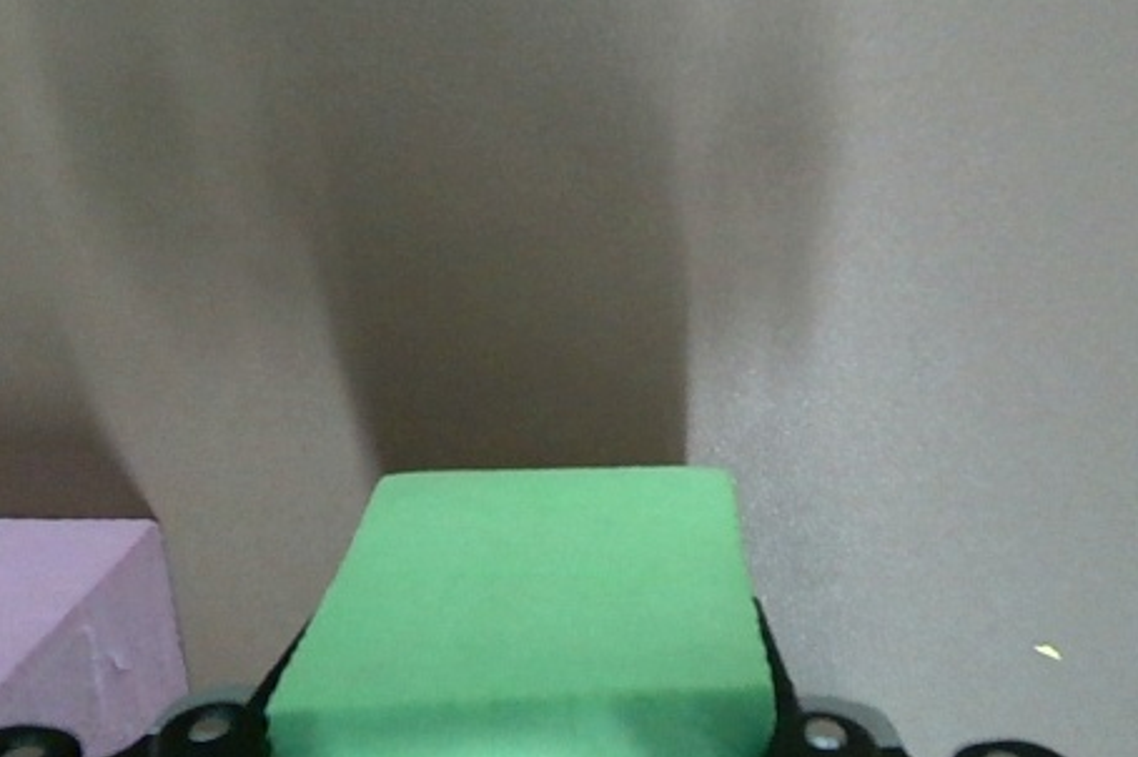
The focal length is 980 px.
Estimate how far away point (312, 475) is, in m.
0.21
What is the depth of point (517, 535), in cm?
14.1
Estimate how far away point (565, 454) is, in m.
0.20
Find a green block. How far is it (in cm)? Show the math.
Pixel: (522, 703)
Edge pixels: (281, 683), (770, 683)
Size in pixels = 770 − 281 = 489 px
True size ≈ 5.7 cm
Depth = focal length × true size ÷ size in pixels = 980 × 5.7 ÷ 489 = 11.4 cm
